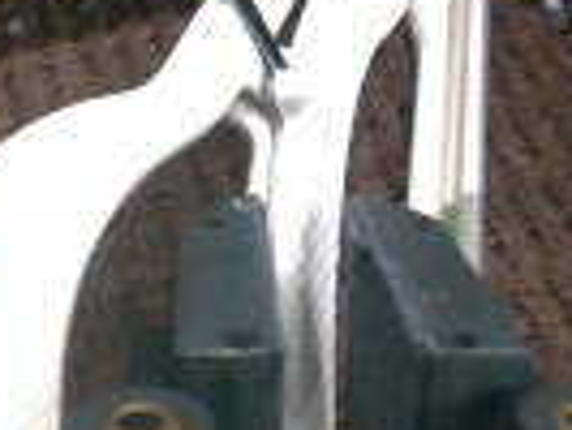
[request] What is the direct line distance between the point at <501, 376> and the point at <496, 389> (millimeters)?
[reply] approximately 1 mm
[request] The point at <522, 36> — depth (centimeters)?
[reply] approximately 30.6 cm
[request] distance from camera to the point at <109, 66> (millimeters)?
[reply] approximately 284 mm
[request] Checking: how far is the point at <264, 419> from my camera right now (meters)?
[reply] approximately 0.080 m
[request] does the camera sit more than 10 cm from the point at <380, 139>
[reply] yep
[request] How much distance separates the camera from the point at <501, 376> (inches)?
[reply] approximately 3.1 in
